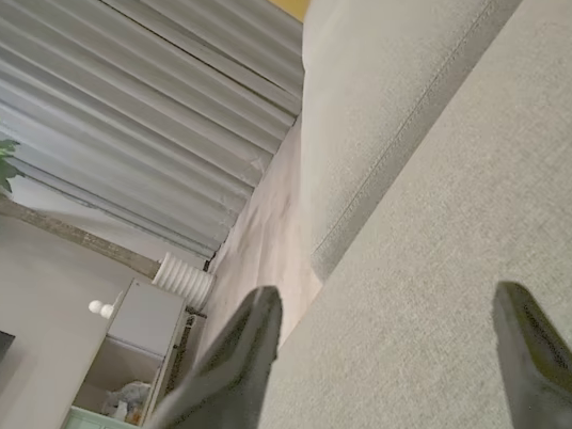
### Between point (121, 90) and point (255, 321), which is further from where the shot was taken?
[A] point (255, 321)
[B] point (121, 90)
[B]

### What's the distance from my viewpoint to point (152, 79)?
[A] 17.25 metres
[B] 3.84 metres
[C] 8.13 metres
[B]

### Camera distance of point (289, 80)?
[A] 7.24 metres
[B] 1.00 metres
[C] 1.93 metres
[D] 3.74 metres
[D]

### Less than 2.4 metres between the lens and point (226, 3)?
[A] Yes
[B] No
[B]

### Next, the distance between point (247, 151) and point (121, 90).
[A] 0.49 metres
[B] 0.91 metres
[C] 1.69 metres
[B]

